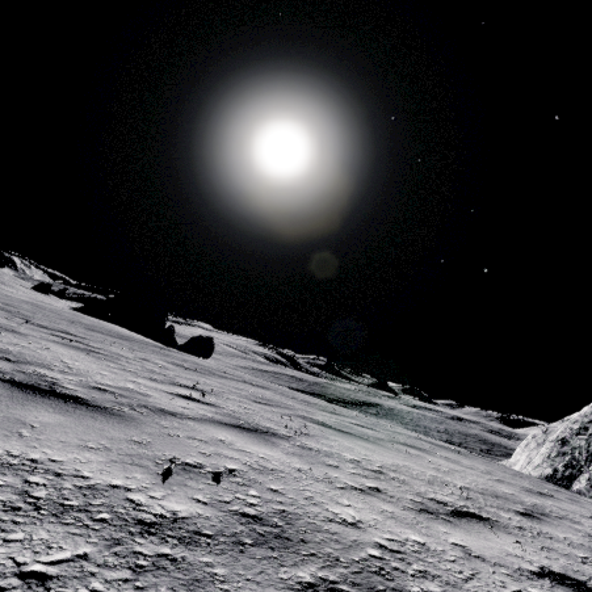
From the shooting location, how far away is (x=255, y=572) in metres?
1.59

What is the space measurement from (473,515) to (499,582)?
1.49 metres

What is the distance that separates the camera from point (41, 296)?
3903 cm

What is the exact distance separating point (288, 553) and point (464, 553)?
4.19 feet

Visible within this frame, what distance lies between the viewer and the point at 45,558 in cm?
138

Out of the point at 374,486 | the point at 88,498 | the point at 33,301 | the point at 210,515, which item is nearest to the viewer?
the point at 88,498

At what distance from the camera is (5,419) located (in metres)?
2.58

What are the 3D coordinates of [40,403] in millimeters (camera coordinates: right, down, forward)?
(-1756, 760, 3100)

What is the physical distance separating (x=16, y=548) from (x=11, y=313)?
10058 millimetres

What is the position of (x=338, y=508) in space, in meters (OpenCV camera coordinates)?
(0.27, 1.33, 2.58)

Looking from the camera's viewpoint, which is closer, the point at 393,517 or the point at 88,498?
the point at 88,498

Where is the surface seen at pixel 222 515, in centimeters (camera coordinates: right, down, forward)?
(-34, 105, 203)

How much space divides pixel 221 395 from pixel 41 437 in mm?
4052

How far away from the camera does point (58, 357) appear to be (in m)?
5.41

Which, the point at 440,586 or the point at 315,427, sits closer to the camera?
the point at 440,586

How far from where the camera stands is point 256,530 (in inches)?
76.9

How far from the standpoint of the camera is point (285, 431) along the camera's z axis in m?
4.91

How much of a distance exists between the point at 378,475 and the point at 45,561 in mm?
3176

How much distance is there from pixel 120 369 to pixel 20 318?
4671mm

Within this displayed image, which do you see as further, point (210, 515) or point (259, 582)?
point (210, 515)

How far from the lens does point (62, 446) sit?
7.79 feet

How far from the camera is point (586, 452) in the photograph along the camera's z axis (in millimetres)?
11540

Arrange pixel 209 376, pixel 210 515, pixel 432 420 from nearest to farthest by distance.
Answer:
1. pixel 210 515
2. pixel 209 376
3. pixel 432 420
